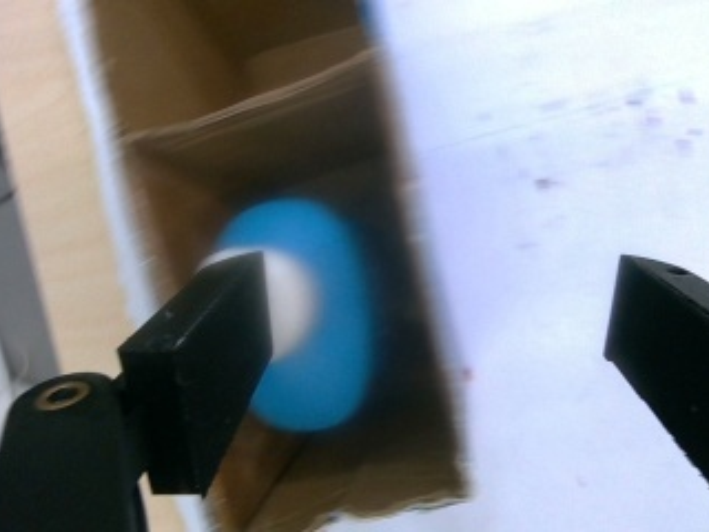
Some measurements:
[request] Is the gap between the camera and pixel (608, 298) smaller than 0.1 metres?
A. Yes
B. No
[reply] B
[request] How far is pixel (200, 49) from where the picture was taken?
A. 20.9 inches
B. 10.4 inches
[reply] B
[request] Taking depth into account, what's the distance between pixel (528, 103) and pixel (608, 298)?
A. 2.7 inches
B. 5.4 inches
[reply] B
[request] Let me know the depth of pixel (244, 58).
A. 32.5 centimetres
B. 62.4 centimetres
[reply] A
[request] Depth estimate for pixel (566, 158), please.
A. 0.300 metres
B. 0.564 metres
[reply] A
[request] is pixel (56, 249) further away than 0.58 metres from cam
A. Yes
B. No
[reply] B
